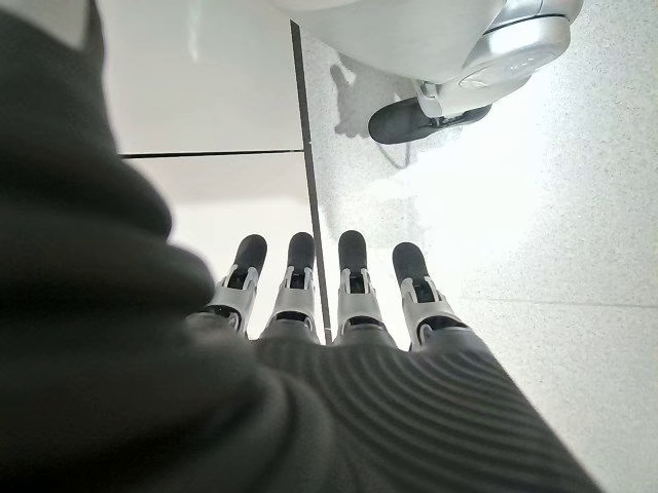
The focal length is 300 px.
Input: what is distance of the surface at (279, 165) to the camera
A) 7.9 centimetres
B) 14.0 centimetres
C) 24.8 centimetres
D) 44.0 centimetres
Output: D
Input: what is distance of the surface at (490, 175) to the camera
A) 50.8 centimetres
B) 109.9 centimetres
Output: A
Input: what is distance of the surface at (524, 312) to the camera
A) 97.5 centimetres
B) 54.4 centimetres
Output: B
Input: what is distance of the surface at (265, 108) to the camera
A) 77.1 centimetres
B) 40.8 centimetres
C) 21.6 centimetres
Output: B
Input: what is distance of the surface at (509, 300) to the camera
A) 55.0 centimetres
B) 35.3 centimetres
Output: A
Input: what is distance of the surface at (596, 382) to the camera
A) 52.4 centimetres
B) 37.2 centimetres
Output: A
